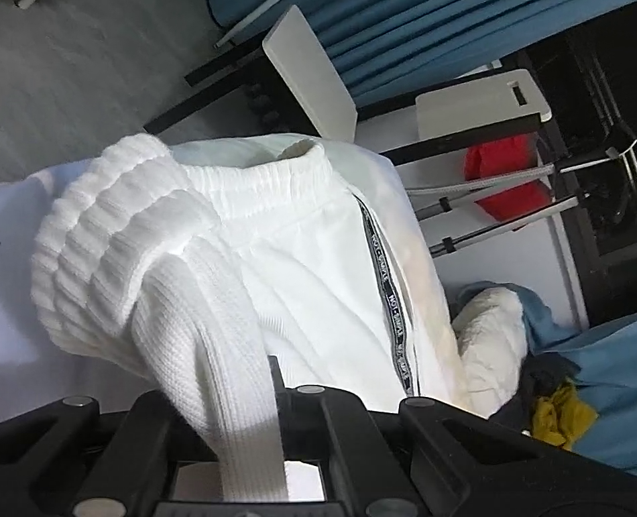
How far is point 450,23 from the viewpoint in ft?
5.200

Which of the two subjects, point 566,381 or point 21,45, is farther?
point 566,381

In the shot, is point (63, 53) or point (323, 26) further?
point (323, 26)

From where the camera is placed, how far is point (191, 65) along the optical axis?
5.398ft

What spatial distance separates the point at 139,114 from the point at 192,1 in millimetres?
768

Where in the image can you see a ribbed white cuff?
[121,262]

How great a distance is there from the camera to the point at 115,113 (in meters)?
1.262

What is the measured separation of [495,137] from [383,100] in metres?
0.487

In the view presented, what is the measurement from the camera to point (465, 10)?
1547mm

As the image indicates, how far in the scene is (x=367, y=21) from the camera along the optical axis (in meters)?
1.700

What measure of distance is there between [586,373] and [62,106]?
1846 mm

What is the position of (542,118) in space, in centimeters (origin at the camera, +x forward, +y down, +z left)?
(120.0, -36.2, -61.1)

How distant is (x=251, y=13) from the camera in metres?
1.759

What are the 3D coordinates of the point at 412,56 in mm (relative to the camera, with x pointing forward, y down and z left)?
(1667, -715, -353)

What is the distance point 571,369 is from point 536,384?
0.195 m

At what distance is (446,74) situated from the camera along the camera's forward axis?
1602 mm

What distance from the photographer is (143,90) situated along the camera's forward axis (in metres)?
1.384

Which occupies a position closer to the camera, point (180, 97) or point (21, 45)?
point (21, 45)
